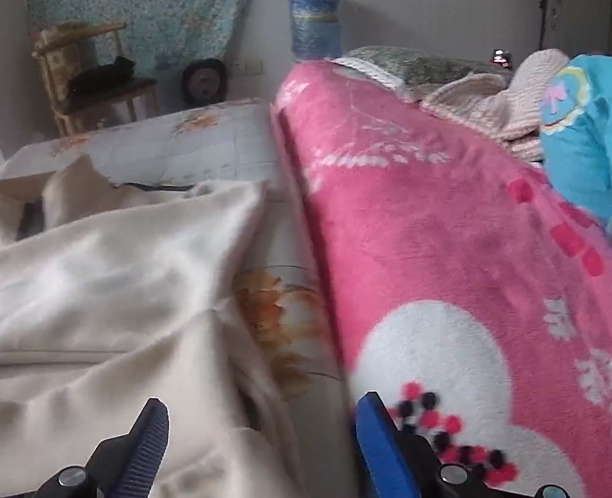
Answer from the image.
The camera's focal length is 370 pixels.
Is the gap between the camera and the surface at column 28, row 83 smaller than 8 feet?
Answer:
Yes.
Checking: how far is the surface at column 77, row 453 from my camera right now? Tell me briefly.
Answer:
From the viewpoint of this photo, the surface at column 77, row 453 is 0.5 feet away.
In this picture, how far from the camera is the surface at column 469, row 382? Tell me briefly.
Answer:
The distance from the camera to the surface at column 469, row 382 is 0.6 feet.
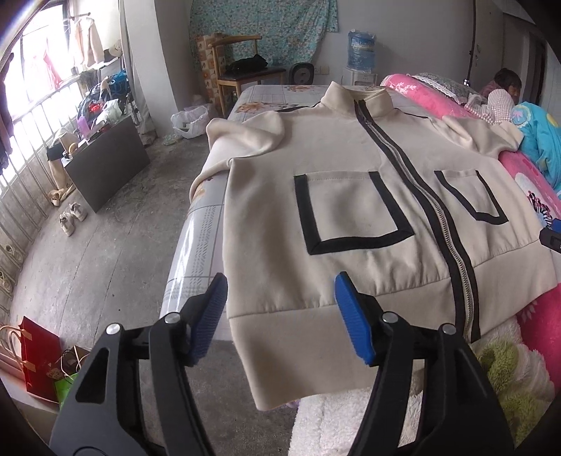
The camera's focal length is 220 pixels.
Is the gap between the camera and the surface at column 159, row 207 smaller than 6.7 feet?
Answer:
Yes.
Checking: how far is the surface at column 120, row 169 from my camera right now? Tell me briefly.
Answer:
From the viewpoint of this photo, the surface at column 120, row 169 is 3.6 feet away.
In this picture, how far from the camera is the surface at column 106, row 309? Tell me briefly.
Answer:
The distance from the camera to the surface at column 106, row 309 is 2.1 feet.
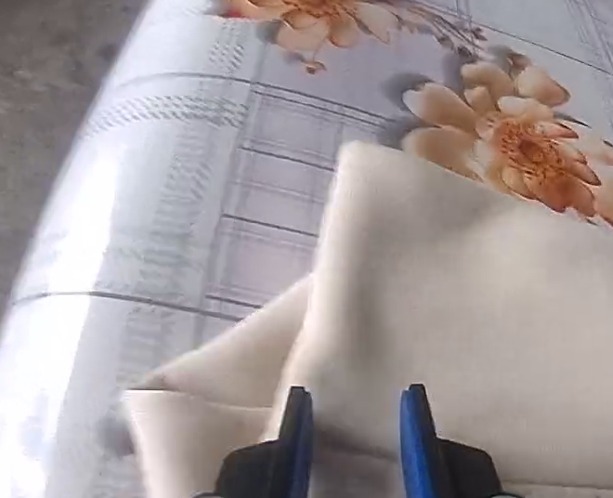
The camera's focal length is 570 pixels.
Is the gap between the camera and the surface at column 579, row 248 smaller than 0.33 feet?
Answer:
No.
Checking: how far is the surface at column 315, row 178 from my camera right now? Tell me briefly.
Answer:
From the viewpoint of this photo, the surface at column 315, row 178 is 0.6 feet away.
In this picture, how far from the camera is the surface at column 393, row 31? Tell me briefly.
Answer:
The distance from the camera to the surface at column 393, row 31 is 0.8 feet.
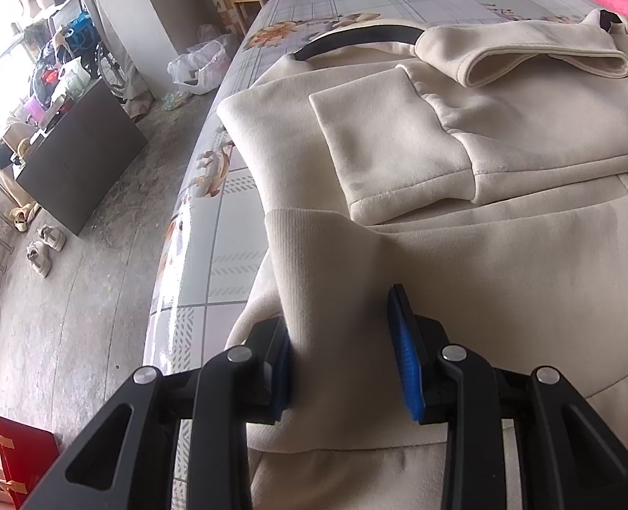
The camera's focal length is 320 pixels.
Is the gap between the camera and the surface at column 460, row 172 smaller than 1 foot?
Answer:
Yes.
Checking: how far is the surface at column 134, row 199 from my camera right now? Tell me briefly.
Answer:
From the viewpoint of this photo, the surface at column 134, row 199 is 3.5 feet away.
In this picture, how far from the camera is the surface at column 554, row 299? Tell me briefly.
Answer:
The distance from the camera to the surface at column 554, row 299 is 0.3 feet.
